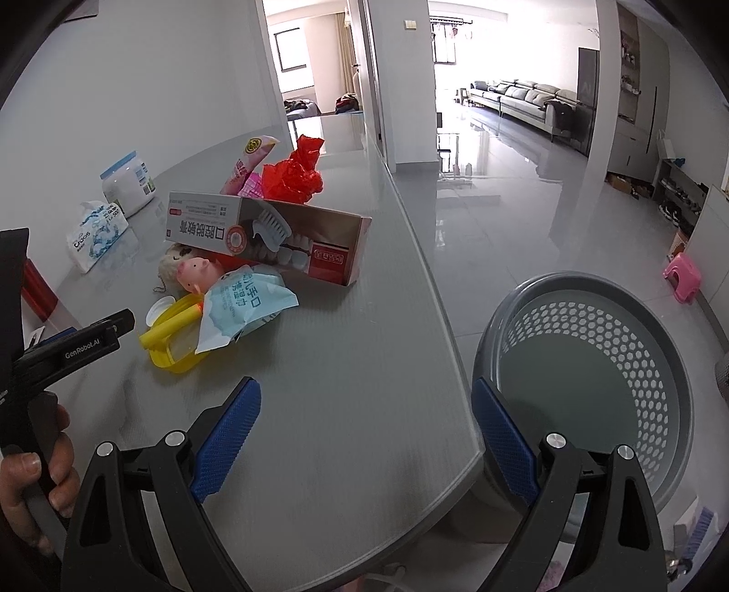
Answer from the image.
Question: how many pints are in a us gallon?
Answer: there are 8 pints in a us gallon.

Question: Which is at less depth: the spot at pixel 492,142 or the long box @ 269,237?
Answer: The long box @ 269,237.

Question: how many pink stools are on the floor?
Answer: there is one pink stool on the floor.

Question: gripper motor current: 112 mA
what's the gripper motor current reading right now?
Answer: the gripper motor current is 112 mA.

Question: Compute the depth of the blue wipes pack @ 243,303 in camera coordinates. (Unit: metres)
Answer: 0.172 m.

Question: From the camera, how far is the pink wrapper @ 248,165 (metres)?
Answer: 0.234 m.

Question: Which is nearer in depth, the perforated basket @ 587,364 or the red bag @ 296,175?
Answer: The red bag.

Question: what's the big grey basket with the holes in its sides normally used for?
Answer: holding laundry or other items

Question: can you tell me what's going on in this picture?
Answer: a gripper is held over a grey table with a pile of small items on it, including a long box, a pink pig toy and some packets, with a grey basket beside it and a living room in the background.

